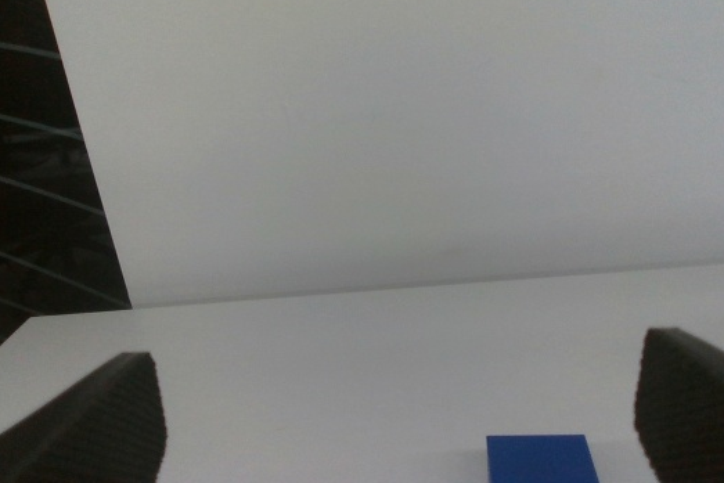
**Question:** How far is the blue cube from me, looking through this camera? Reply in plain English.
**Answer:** It's about 0.320 meters away.

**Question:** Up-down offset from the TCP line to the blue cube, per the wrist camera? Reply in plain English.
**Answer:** I'd say 0.155 meters down.

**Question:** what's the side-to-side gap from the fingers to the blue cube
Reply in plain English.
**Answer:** About 0.080 meters right.

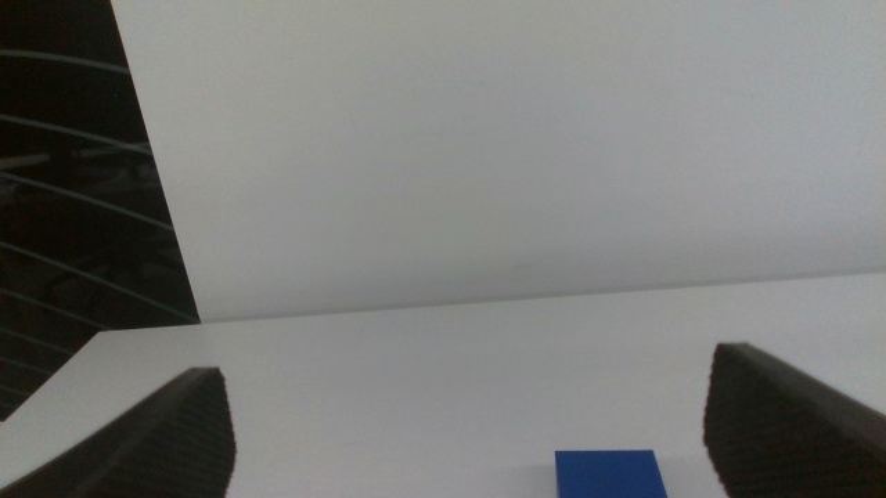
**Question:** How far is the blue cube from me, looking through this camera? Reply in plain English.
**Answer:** It's about 0.320 meters away.

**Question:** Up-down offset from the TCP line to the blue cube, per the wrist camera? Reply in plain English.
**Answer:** I'd say 0.154 meters down.

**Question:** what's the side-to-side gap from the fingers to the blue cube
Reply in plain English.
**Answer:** About 0.081 meters right.

